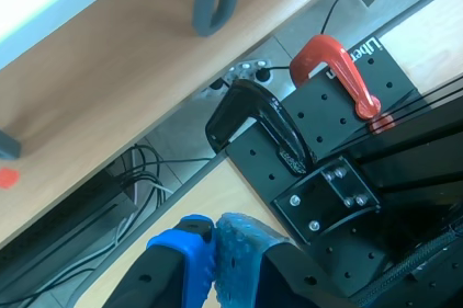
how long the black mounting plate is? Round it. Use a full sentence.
Lengthwise, the black mounting plate comes in at around 3 inches.

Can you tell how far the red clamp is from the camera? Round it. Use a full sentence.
The range from the camera to the red clamp is 16 inches.

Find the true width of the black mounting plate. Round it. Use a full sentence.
The real-world width of the black mounting plate is close to 2 inches.

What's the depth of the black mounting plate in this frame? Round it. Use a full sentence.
From the lens, the black mounting plate is about 16 inches away.

